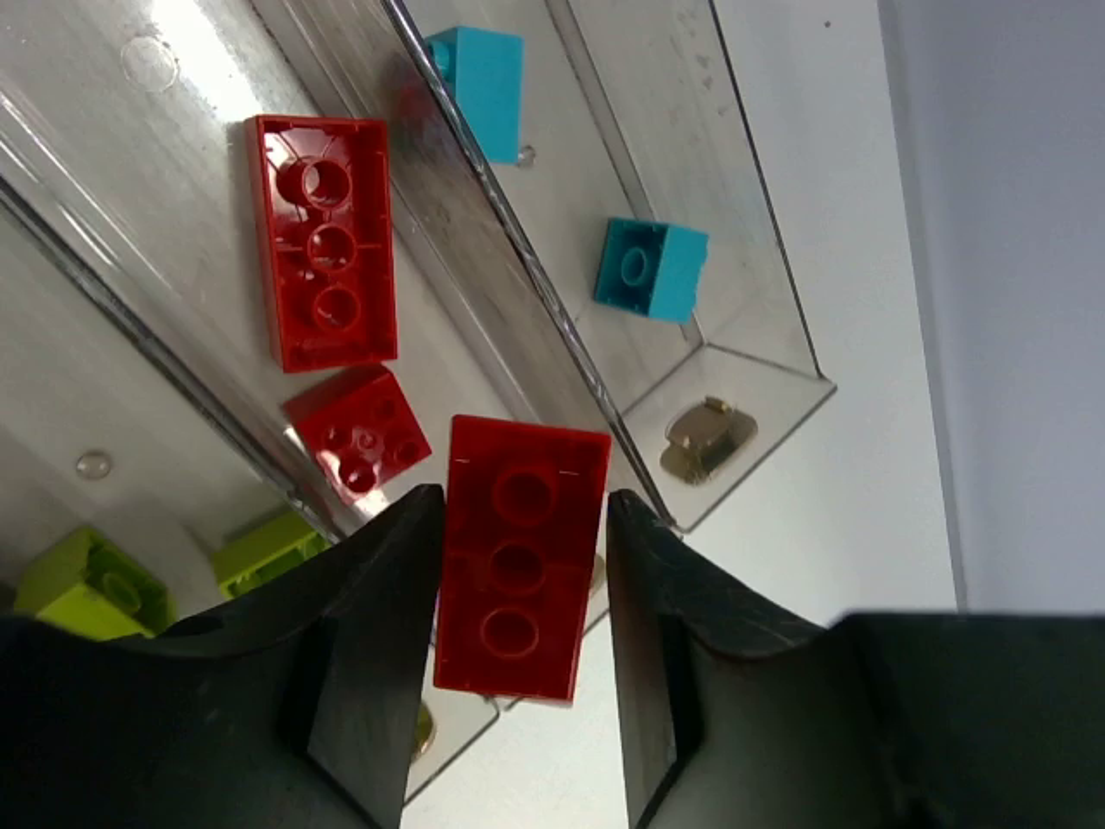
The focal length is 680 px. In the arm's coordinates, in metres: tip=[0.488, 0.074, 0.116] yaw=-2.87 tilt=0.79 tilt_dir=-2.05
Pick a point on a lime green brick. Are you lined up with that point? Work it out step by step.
Lime green brick: at (87, 588)
Where the gripper would land, going straight down: (520, 501)
Error right in the picture ≈ -0.085 m
Error up in the picture ≈ -0.026 m
Picture right, in the arm's axes = (cos(yaw), sin(yaw)) = (cos(-2.87), sin(-2.87)) = (-0.963, -0.268)
Picture up, in the arm's axes = (-sin(yaw), cos(yaw)) = (0.268, -0.963)
Move = error right × picture right + error up × picture up = -0.085 × (-0.963, -0.268) + (-0.026) × (0.268, -0.963) = (0.075, 0.048) m
Goal = tip + move = (0.488, 0.074) + (0.075, 0.048) = (0.563, 0.122) m
Distance to move = √(0.075² + 0.048²) = 0.089 m
Lined up (within 0.02 m)? 0.089 ≥ 0.02, so no
